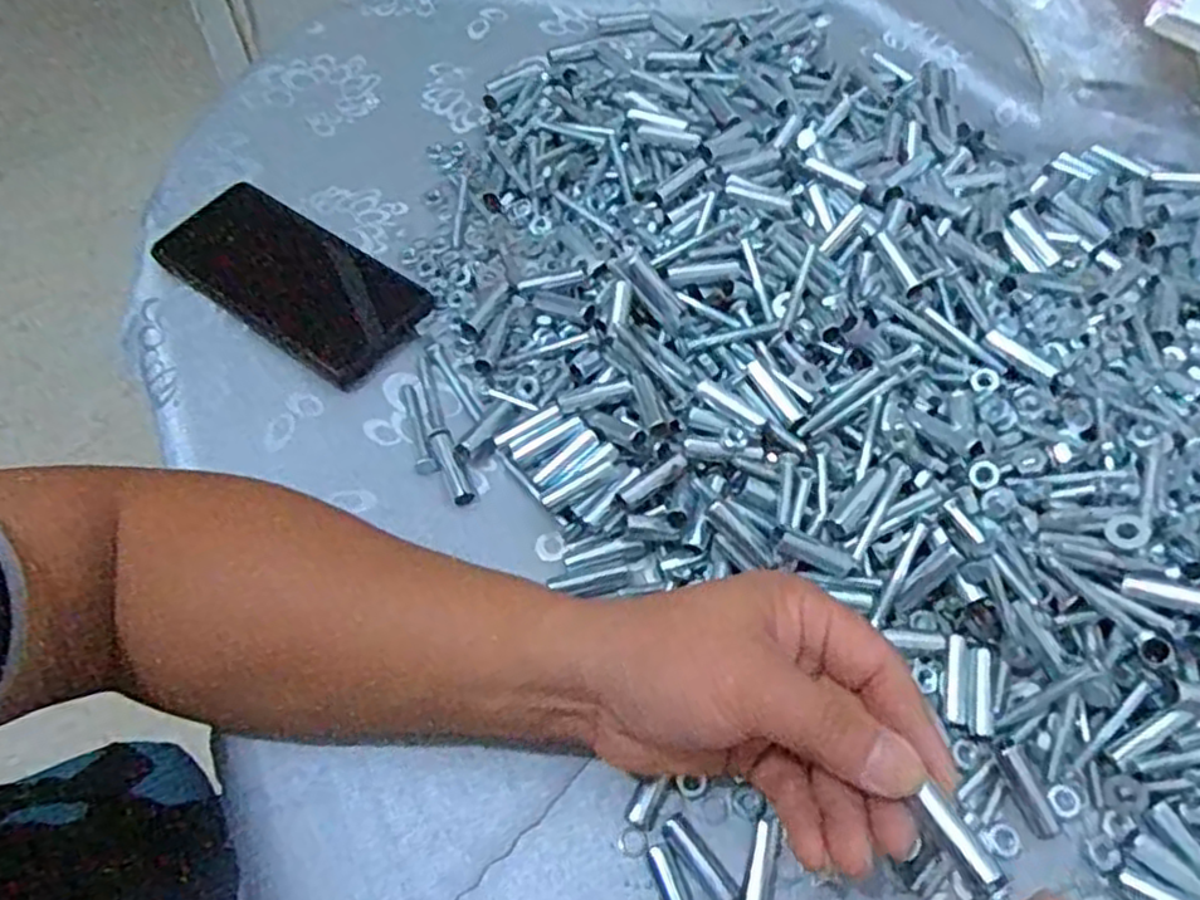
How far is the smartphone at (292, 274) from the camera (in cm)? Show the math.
Opposite edges: (195, 212), (397, 348)
Physical size parallel to the image plane ≈ 14.3 cm
Size in pixels = √((397 - 195)² + (348 - 212)²) = 244 px
Focal length ≈ 840 px
Distance from the camera = focal length · physical size / size in pixels = 840 · 14.3 / 244 = 49.2 cm
